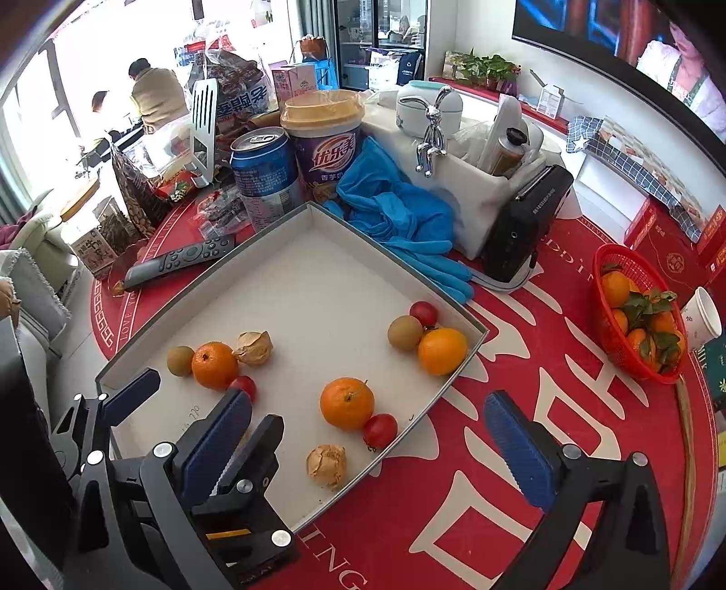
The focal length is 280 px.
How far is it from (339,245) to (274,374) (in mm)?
139

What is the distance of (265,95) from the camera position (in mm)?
311

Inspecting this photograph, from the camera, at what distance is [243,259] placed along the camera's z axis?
24.8cm

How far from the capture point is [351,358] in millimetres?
216

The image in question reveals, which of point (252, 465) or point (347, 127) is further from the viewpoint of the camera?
point (347, 127)

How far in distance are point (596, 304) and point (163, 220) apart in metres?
0.608

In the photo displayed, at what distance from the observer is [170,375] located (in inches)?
8.08

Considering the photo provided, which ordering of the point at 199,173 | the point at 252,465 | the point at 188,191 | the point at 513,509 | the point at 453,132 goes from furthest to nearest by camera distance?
the point at 188,191 > the point at 199,173 > the point at 453,132 > the point at 513,509 > the point at 252,465

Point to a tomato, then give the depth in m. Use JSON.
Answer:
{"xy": [381, 431], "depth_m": 0.167}

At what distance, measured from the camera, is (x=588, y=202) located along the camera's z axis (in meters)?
1.072

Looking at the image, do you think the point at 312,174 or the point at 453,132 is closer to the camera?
the point at 453,132

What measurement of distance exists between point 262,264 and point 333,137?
142 mm

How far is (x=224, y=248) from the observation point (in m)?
0.274

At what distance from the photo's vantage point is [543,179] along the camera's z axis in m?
0.215

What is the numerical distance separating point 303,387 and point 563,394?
222 mm

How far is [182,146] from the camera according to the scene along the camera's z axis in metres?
0.346

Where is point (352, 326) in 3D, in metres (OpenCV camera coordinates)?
(-0.011, 0.014, 0.230)

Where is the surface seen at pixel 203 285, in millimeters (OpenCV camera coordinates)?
(-149, -23, 227)
